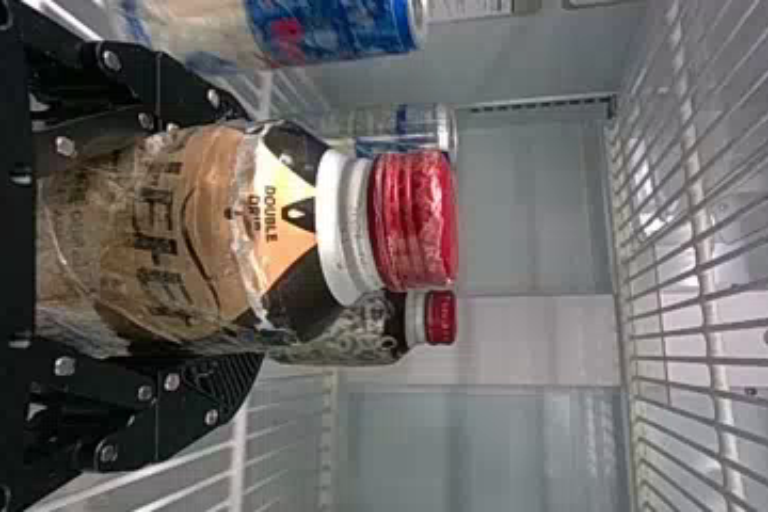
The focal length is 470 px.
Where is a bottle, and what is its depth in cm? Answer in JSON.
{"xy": [222, 231], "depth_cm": 11.2}
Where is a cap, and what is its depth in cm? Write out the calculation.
Location: (414, 235)
Edges: (413, 154), (413, 286)
Size in pixels = 286 − 154 = 132 px
Physical size ≈ 3.5 cm
Distance from the camera = focal length × physical size / size in pixels = 470 × 3.5 / 132 = 12.5 cm
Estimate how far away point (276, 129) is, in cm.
12.3
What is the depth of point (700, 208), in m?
0.259
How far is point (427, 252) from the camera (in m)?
0.117
